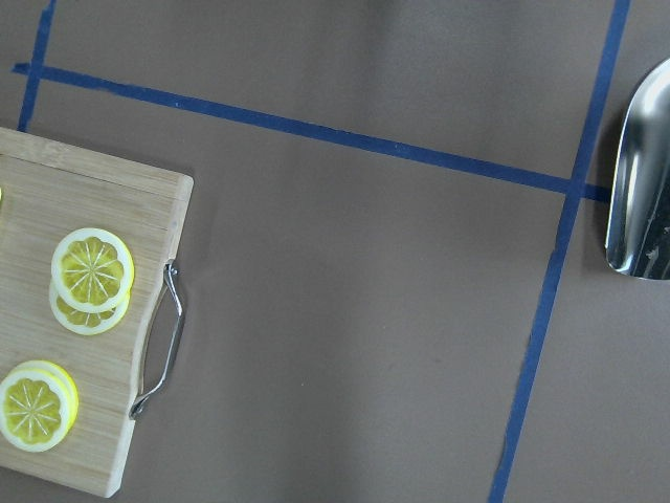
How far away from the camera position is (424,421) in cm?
34.5

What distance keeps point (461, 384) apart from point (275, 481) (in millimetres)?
153

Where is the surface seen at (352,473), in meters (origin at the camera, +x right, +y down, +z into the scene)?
(0.012, 0.162, 0.350)

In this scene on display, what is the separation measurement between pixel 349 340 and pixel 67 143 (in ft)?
0.837

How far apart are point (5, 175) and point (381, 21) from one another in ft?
0.953

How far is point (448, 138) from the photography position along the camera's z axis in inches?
13.32

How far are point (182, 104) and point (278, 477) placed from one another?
0.924 ft

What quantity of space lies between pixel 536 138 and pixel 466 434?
212mm

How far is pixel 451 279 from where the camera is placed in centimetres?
34.1

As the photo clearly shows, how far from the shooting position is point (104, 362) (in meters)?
0.347

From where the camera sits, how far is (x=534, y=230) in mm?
335

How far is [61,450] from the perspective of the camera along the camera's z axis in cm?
35.0

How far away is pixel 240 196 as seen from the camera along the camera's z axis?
352 millimetres

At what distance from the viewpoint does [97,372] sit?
0.347m

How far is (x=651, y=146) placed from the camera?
30.7 cm

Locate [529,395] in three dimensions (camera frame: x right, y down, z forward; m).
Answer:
(0.135, 0.102, 0.339)

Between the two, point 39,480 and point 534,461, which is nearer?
point 534,461

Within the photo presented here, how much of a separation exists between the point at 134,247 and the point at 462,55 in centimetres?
26.6

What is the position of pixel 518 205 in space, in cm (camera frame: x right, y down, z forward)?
(12.6, -3.0, 33.6)

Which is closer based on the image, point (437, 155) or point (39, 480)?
point (437, 155)
